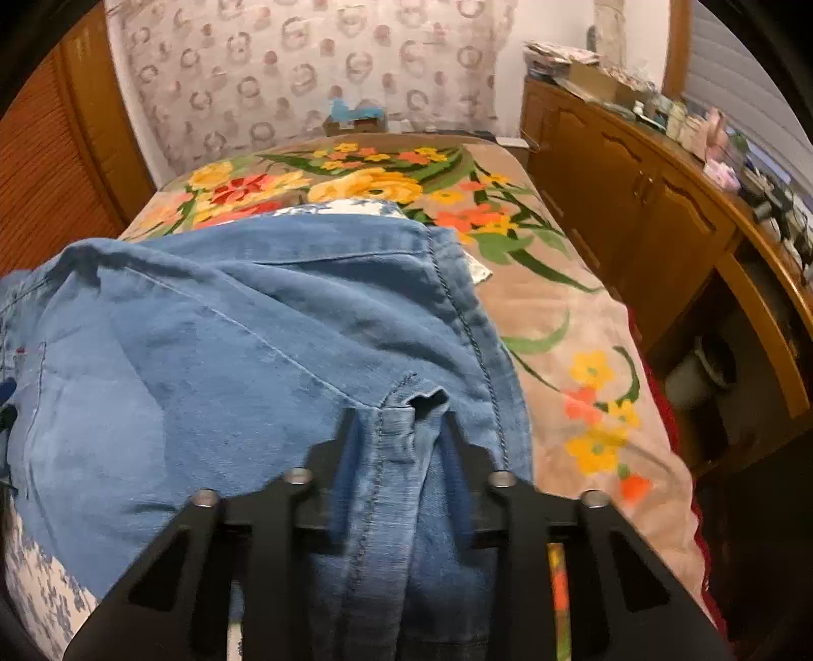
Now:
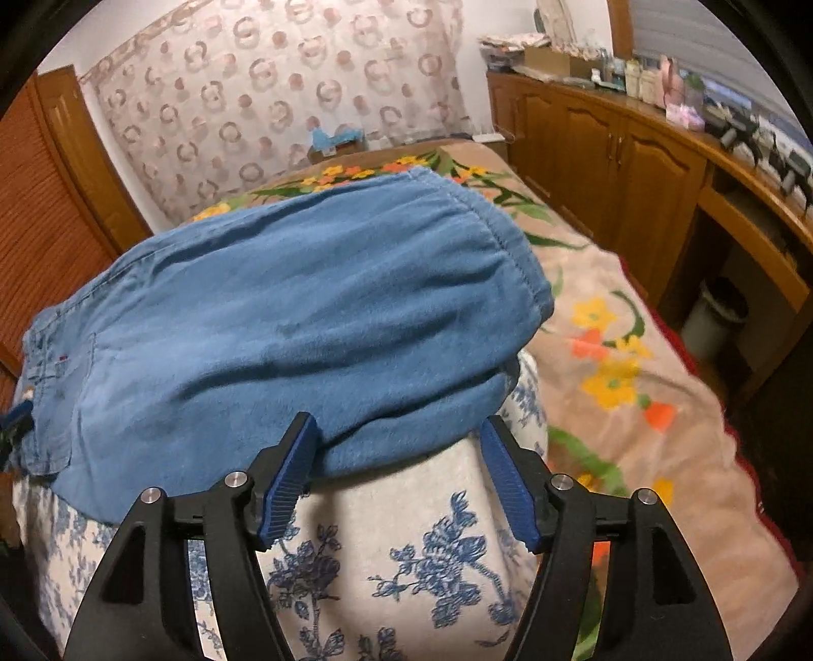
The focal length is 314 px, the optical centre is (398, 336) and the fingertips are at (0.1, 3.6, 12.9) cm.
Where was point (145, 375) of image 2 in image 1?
[94, 431]
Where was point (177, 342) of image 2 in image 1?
[128, 394]
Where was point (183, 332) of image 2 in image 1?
[136, 378]
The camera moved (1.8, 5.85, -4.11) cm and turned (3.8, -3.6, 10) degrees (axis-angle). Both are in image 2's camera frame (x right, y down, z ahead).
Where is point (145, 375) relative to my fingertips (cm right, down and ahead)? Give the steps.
Same point in image 1: (94, 431)
Lens distortion: too large to triangulate
Depth ≈ 14.9 cm
Right of the camera ≈ -15.9 cm
Down from the camera ≈ 2.4 cm
From the fingertips = (right, down, depth) − fingertips = (-15.9, 2.4, 14.9) − (0.1, 3.6, 12.9) = (-16.0, -1.2, 2.0) cm
Is that point where the fingertips would close? no
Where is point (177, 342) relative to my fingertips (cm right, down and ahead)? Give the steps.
Same point in image 1: (128, 394)
Lens distortion: too large to triangulate
Depth ≈ 17.0 cm
Right of the camera ≈ -14.5 cm
Down from the camera ≈ 0.4 cm
From the fingertips = (right, down, depth) − fingertips = (-14.5, 0.4, 17.0) − (0.1, 3.6, 12.9) = (-14.6, -3.2, 4.1) cm
Is that point where the fingertips would close? no
